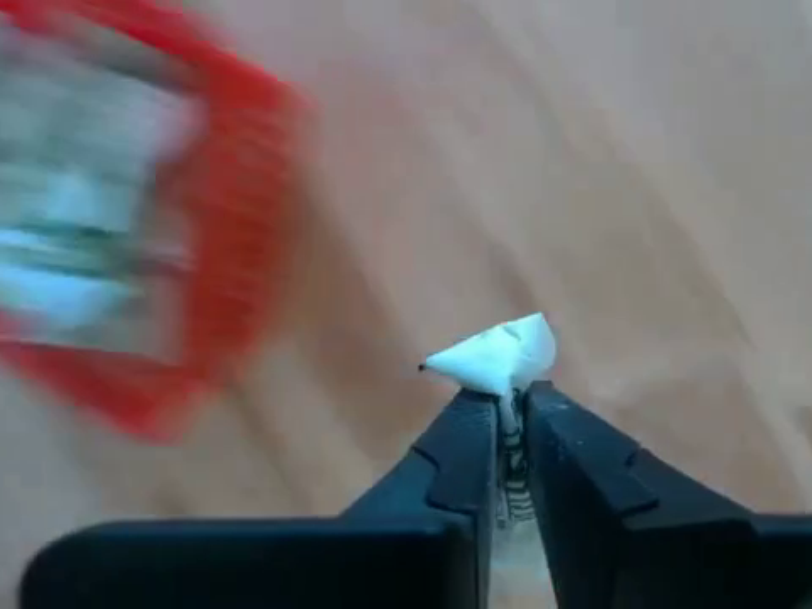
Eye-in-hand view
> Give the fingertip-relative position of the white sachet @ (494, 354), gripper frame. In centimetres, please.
left: 0.4 cm, up: 1.1 cm, back: 0.2 cm
